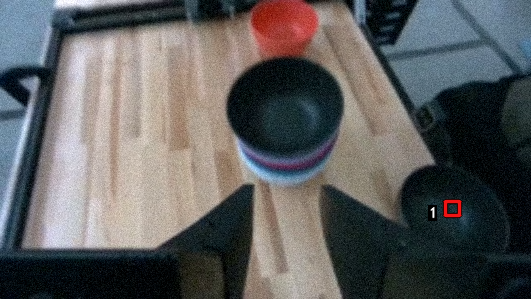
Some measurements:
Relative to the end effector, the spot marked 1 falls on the right.
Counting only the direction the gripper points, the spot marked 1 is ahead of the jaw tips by 28.1 cm.
